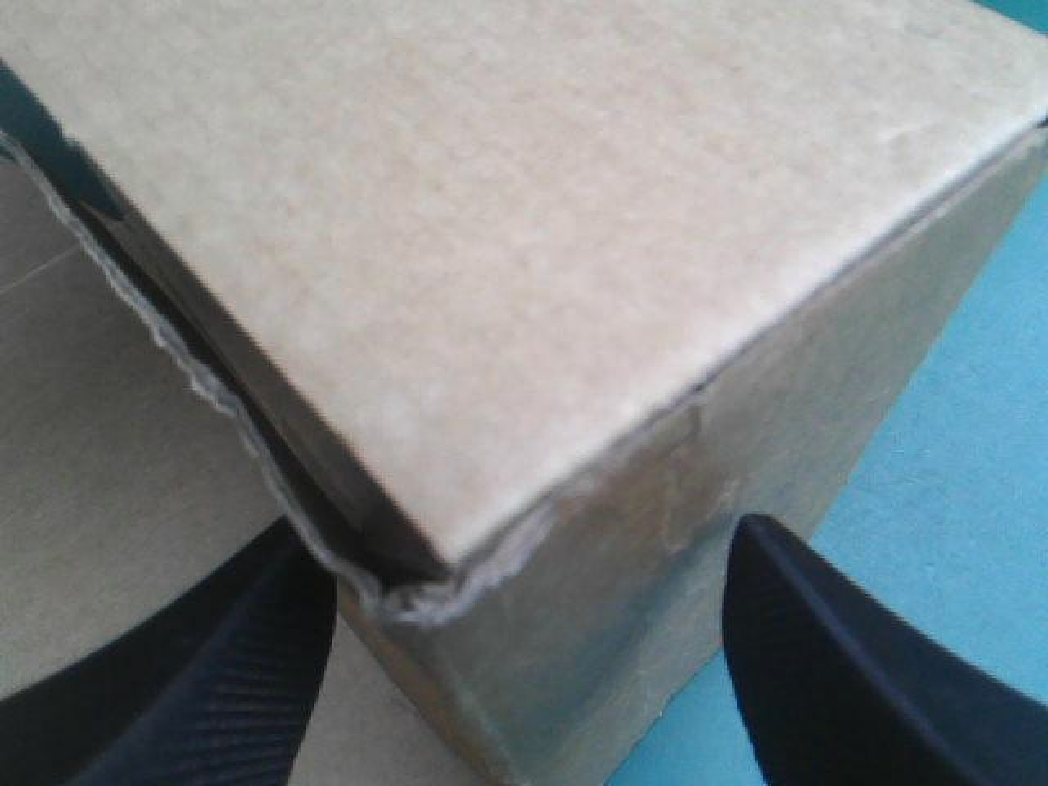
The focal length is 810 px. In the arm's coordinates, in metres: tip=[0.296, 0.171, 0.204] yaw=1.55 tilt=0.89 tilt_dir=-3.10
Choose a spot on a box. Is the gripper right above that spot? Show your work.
Box: pixel (544, 287)
Where the gripper would land: (531, 567)
Offset right in the picture ≈ 0.005 m
Offset up in the picture ≈ 0.013 m
Picture right, in the arm's axes = (cos(yaw), sin(yaw)) = (cos(1.55), sin(1.55)) = (0.021, 1.000)
Picture up, in the arm's axes = (-sin(yaw), cos(yaw)) = (-1.000, 0.021)
Move = offset right × picture right + offset up × picture up = 0.005 × (0.021, 1.000) + 0.013 × (-1.000, 0.021) = (-0.013, 0.005) m
Goal = tip + move = (0.296, 0.171) + (-0.013, 0.005) = (0.283, 0.176) m
Distance to move = √((-0.013)² + 0.005²) = 0.014 m
Lined up (within 0.02 m)? 0.014 < 0.02, so yes
